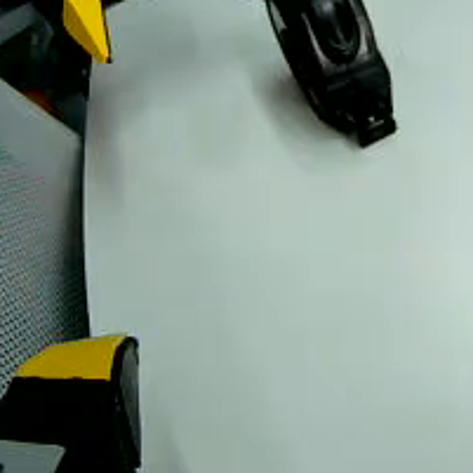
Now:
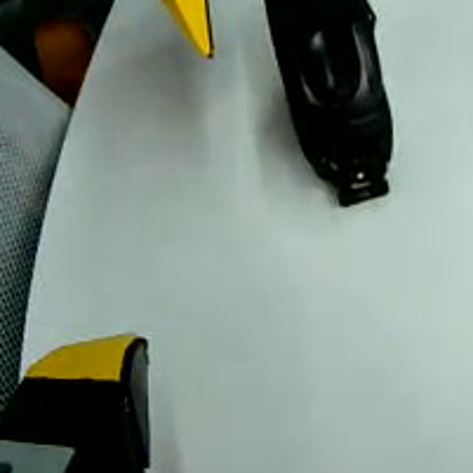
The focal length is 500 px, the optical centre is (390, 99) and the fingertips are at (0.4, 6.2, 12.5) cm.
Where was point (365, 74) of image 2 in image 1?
[364, 36]
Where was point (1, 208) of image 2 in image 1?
[40, 229]
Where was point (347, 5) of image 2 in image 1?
out of view
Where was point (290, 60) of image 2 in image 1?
[300, 32]
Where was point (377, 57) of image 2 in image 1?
[369, 23]
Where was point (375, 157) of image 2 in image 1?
[380, 102]
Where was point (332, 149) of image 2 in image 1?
[346, 101]
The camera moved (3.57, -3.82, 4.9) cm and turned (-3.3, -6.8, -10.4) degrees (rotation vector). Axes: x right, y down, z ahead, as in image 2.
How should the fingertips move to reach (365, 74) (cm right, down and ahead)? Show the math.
Match in image 1: (364, 36)
Lens distortion: small
Without the rotation = (364, 36) rotated by (3.3, 6.8, 10.4) degrees = (438, 8)
Parallax in x = 438 - 365 = 73 px
Pixels from centre = 438 - 390 = 48 px
Depth = (focal length * move right - pixels from centre * move ahead) / parallax = (500 * 3.57 - 48 * 4.9) / 73 = (1785 - 235.2) / 73 = 1549.8 / 73 = 21.2 cm
Right of the camera = (x - centre x) * depth / focal length = (365 - 390) * 21.2 / 500 = -1.1 cm
Down from the camera = (y - centre y) * depth / focal length = (74 - 99) * 21.2 / 500 = -1.1 cm
From the fingertips = (right, down, depth) - fingertips = (-1.1, -1.1, 21.2) - (0.4, 6.2, 12.5) = (-1.5, -7.3, 8.7) cm
Between the fingers? no
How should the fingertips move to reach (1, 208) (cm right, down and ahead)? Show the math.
Match in image 1: (40, 229)
Lens distortion: too large to triangulate
Depth by eye ≈ 22.8 cm
Right of the camera ≈ -23.4 cm
Down from the camera ≈ 6.5 cm
From the fingertips = (right, down, depth) - fingertips = (-23.4, 6.5, 22.8) - (0.4, 6.2, 12.5) = (-23.8, 0.3, 10.3) cm
Between the fingers? no
